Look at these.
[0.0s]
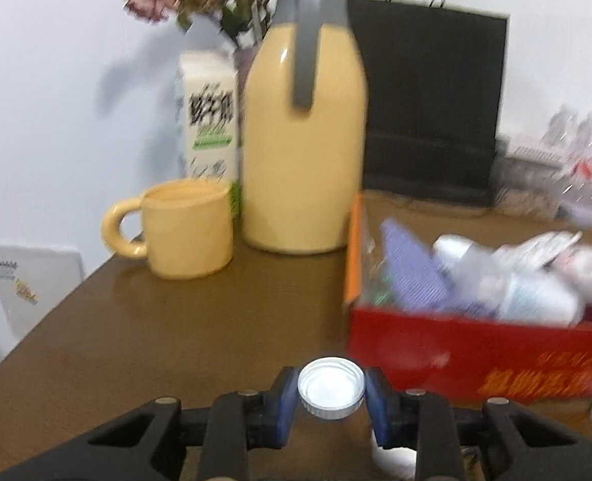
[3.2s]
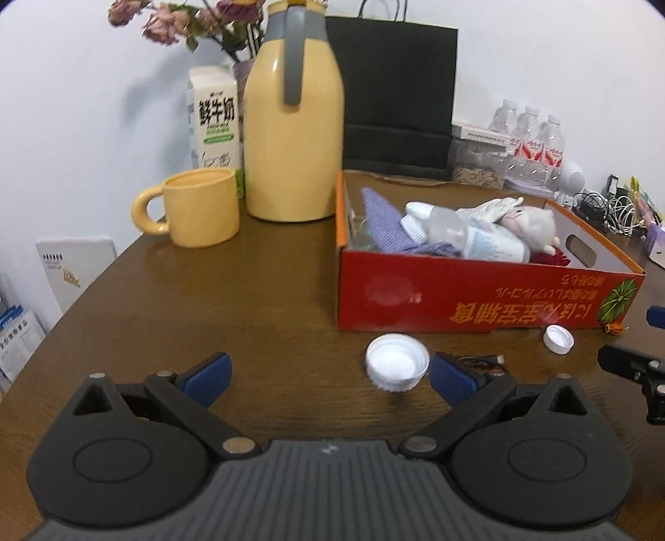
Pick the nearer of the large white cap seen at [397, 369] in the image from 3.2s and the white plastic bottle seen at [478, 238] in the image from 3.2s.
large white cap
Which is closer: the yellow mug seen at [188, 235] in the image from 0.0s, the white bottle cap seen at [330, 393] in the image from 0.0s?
white bottle cap
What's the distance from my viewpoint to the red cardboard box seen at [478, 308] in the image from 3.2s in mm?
215
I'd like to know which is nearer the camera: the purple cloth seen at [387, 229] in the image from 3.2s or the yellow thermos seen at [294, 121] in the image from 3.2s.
purple cloth
